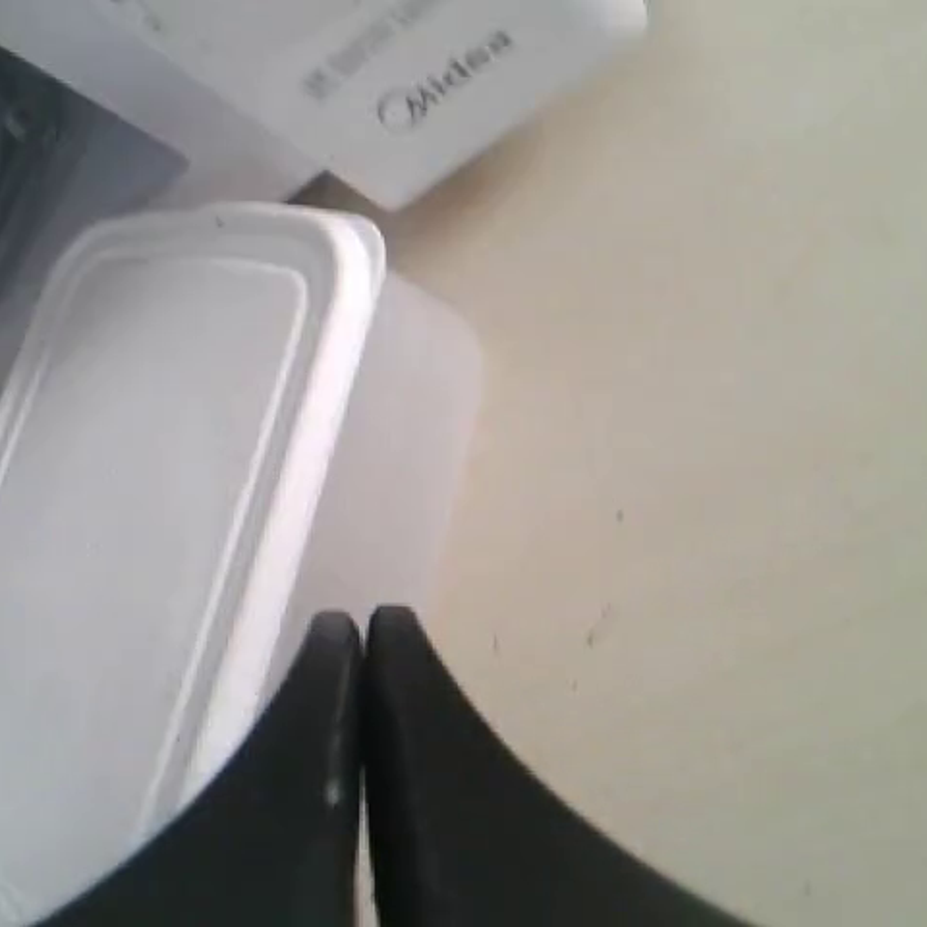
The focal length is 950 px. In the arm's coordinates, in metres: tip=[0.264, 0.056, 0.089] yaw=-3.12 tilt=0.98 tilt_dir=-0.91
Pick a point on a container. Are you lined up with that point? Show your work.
Container: at (114, 559)
Going straight down, the gripper lands at: (680, 727)
Error right in the image ≈ -0.106 m
Error up in the image ≈ 0.038 m
Image right, in the arm's axes = (cos(yaw), sin(yaw)) = (cos(-3.12), sin(-3.12)) = (-1.000, -0.022)
Image up, in the arm's axes = (-sin(yaw), cos(yaw)) = (0.022, -1.000)
Move = error right × image right + error up × image up = -0.106 × (-1.000, -0.022) + 0.038 × (0.022, -1.000) = (0.107, -0.036) m
New position = tip + move = (0.264, 0.056) + (0.107, -0.036) = (0.371, 0.020) m
Distance to move = √(0.107² + (-0.036)²) = 0.113 m
Lined up (within 0.02 m)? 0.113 ≥ 0.02, so no
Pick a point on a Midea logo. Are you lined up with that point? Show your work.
Midea logo: at (423, 78)
Going straight down, the gripper lands at: (680, 727)
Error right in the image ≈ -0.024 m
Error up in the image ≈ 0.142 m
Image right, in the arm's axes = (cos(yaw), sin(yaw)) = (cos(-3.12), sin(-3.12)) = (-1.000, -0.022)
Image up, in the arm's axes = (-sin(yaw), cos(yaw)) = (0.022, -1.000)
Move = error right × image right + error up × image up = -0.024 × (-1.000, -0.022) + 0.142 × (0.022, -1.000) = (0.027, -0.141) m
New position = tip + move = (0.264, 0.056) + (0.027, -0.141) = (0.291, -0.085) m
Distance to move = √(0.027² + (-0.141)²) = 0.144 m
Lined up (within 0.02 m)? 0.144 ≥ 0.02, so no
